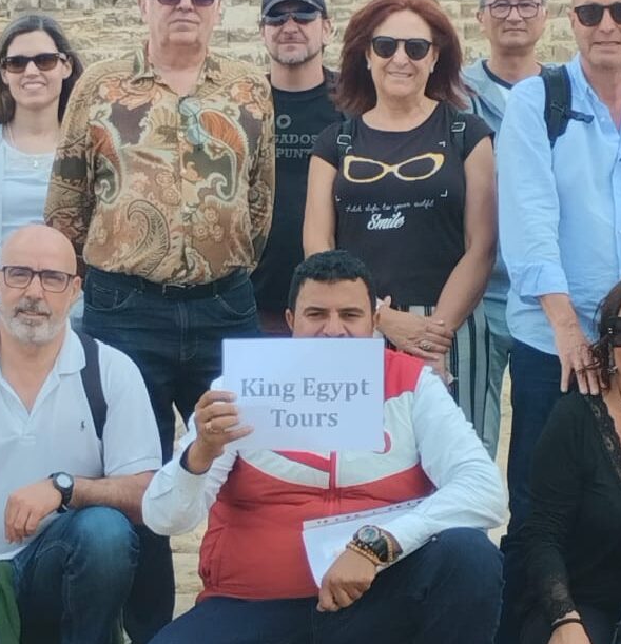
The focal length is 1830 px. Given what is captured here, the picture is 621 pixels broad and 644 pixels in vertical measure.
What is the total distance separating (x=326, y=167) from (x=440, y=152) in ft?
1.07

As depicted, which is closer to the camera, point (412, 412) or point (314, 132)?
point (412, 412)

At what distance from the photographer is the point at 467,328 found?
5.23 meters

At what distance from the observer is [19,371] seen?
15.8 feet

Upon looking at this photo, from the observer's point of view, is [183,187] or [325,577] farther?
[183,187]

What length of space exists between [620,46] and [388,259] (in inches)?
34.0

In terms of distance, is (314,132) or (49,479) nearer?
(49,479)

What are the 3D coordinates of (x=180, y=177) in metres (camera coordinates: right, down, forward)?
(-0.37, -0.41, 5.23)

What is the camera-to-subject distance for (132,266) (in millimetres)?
5198

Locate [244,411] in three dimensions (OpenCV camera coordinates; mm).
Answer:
(-156, 210, 4291)

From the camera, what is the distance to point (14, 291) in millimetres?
4741

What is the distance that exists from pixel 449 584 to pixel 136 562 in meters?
0.94

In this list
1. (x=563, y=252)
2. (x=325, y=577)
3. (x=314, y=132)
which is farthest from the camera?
(x=314, y=132)

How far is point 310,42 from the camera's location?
5.90 m

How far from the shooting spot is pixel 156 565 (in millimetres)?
5237

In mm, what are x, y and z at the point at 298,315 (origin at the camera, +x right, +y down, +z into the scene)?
(-28, -15, 4427)

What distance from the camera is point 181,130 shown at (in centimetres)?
527

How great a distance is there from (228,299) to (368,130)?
64cm

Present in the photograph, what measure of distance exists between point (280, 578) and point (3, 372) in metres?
0.97

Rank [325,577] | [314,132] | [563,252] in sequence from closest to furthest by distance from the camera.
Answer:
[325,577]
[563,252]
[314,132]

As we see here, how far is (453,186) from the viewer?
512cm

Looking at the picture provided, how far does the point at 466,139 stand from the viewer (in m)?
5.21

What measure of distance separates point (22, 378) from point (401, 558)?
1.19 meters
